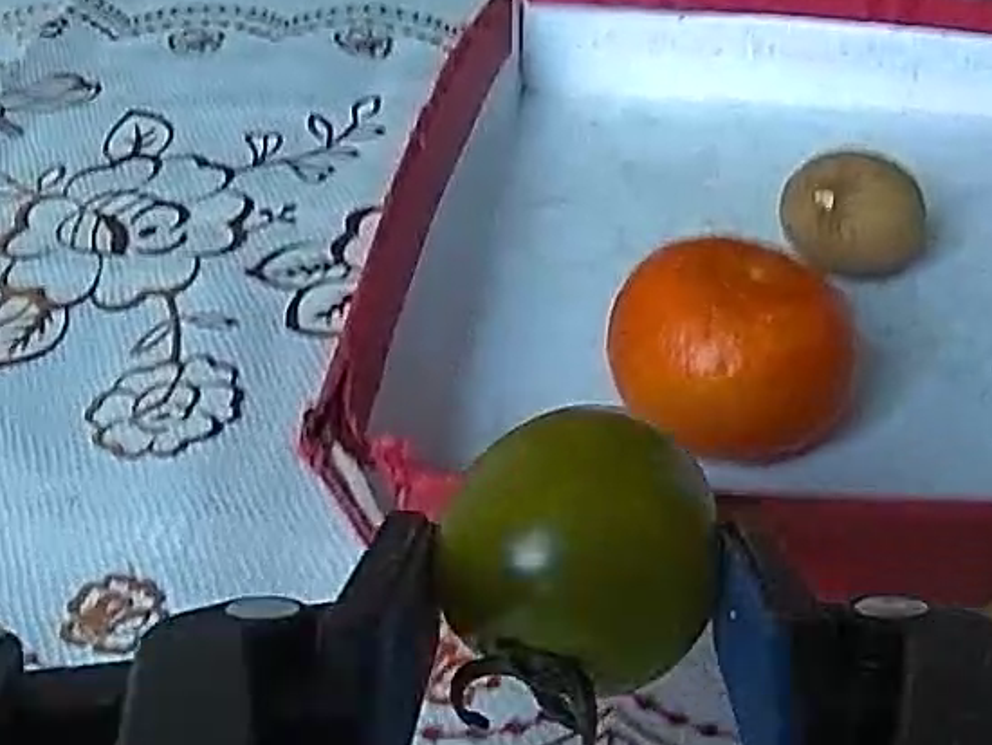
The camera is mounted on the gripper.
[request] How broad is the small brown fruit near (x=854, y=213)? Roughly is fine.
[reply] 0.03 m
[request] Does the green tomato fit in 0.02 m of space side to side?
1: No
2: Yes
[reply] 1: No
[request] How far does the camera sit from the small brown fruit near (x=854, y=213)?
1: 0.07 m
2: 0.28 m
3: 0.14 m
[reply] 2: 0.28 m
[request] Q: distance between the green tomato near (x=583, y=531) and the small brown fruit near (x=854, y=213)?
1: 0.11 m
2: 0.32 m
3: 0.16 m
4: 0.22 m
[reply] 3: 0.16 m
